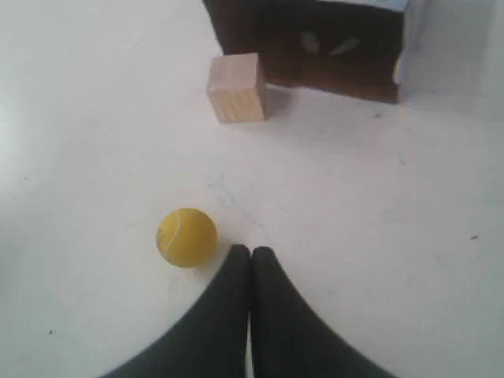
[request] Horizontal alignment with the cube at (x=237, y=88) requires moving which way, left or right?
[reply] left
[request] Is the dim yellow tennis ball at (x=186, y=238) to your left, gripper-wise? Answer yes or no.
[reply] yes
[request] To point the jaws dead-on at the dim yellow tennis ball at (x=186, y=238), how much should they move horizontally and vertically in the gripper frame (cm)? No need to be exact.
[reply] 6 centimetres left, then 11 centimetres down
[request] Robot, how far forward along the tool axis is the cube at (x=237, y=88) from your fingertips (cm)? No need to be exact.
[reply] 35 centimetres
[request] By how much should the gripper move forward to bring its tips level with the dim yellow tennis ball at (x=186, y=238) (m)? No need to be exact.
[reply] 0.21 metres
